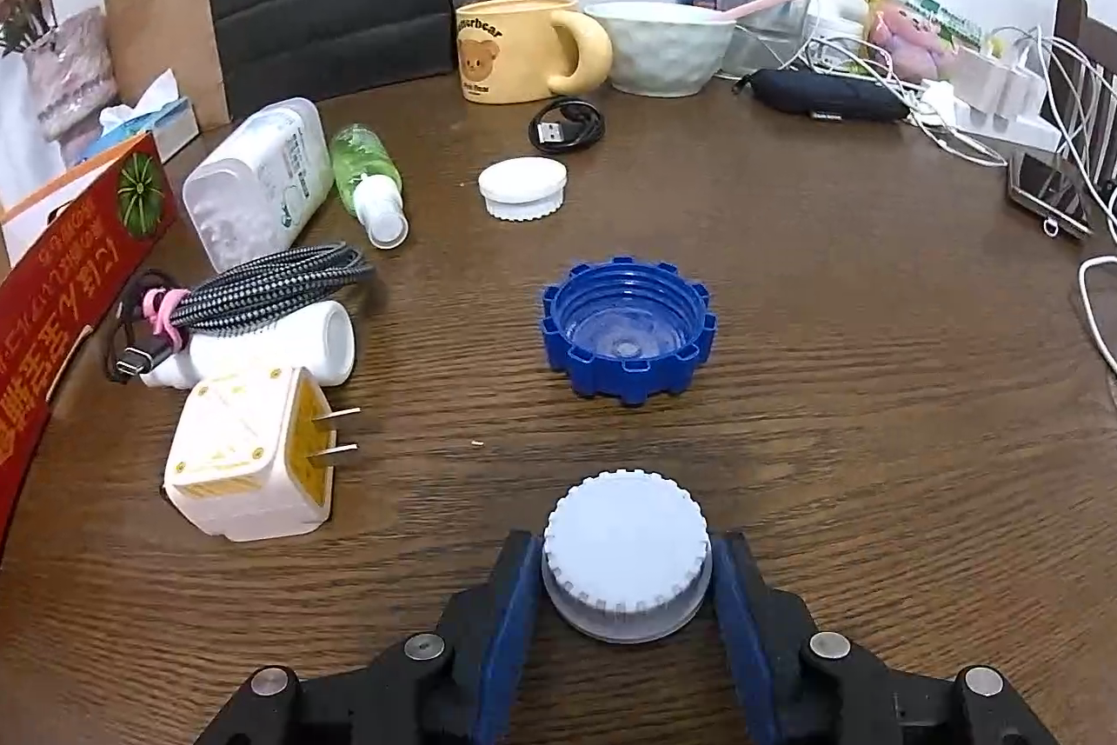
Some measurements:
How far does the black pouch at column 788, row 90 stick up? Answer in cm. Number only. 2.8
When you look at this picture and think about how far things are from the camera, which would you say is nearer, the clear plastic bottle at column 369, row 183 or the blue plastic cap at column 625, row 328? blue plastic cap
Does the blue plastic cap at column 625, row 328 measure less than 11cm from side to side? yes
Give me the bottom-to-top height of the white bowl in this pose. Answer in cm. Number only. 6.5
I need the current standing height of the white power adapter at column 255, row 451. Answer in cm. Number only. 3.2
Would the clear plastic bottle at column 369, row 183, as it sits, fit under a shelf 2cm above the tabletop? no
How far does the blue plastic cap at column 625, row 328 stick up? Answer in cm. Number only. 2.2
